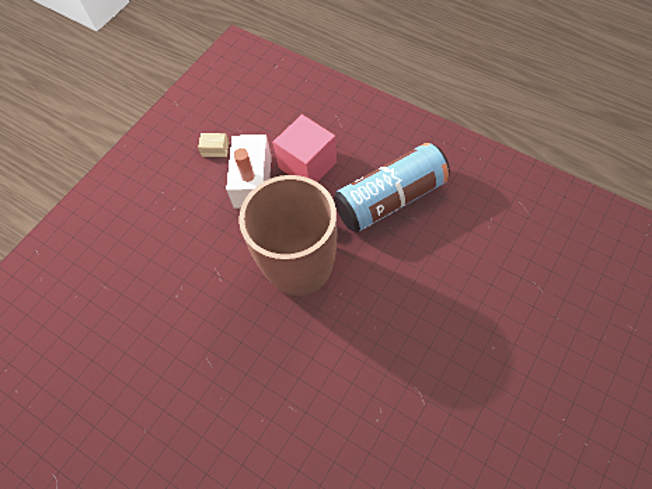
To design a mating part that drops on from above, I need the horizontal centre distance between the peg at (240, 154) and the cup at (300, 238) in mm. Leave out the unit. 114
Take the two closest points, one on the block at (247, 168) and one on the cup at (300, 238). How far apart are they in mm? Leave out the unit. 45
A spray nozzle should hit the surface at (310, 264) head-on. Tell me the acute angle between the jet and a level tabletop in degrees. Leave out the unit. 1
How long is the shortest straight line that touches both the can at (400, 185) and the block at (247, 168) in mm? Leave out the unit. 82
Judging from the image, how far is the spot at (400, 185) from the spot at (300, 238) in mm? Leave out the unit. 131
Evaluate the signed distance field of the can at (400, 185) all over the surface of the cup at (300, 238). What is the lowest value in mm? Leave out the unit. 28
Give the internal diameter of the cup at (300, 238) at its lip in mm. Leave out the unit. 84
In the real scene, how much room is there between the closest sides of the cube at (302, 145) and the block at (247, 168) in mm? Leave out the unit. 11
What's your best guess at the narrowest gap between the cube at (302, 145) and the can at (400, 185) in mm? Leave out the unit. 42
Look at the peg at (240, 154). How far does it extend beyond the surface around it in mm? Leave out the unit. 41
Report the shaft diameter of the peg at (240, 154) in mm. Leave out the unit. 16
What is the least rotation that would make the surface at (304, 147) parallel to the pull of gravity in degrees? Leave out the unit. 90
